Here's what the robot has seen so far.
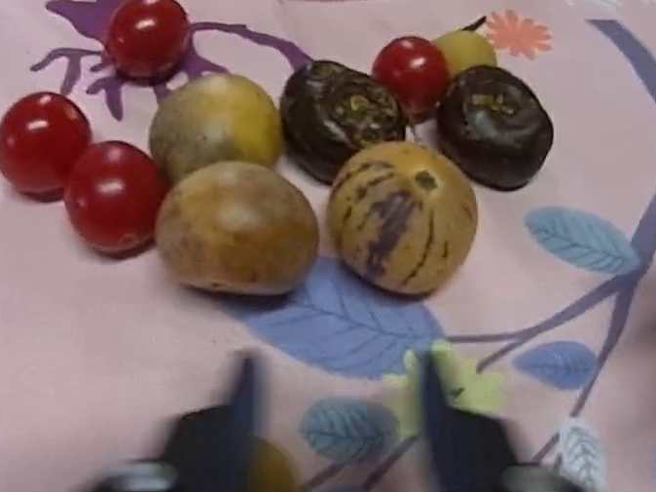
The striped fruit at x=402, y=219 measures 4.0 cm across.
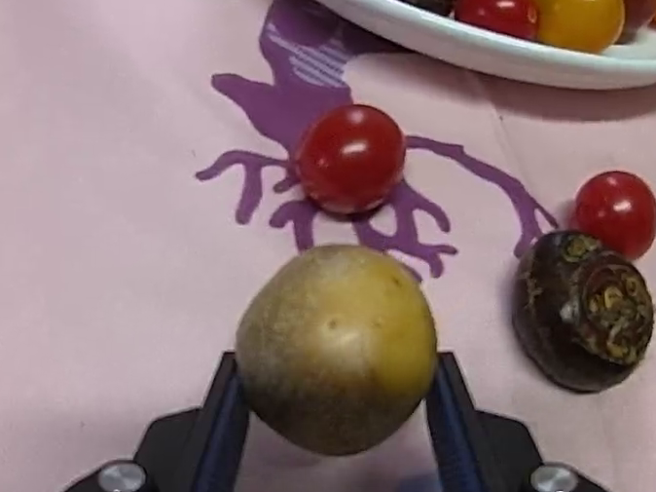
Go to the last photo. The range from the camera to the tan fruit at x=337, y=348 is 10.2 cm.
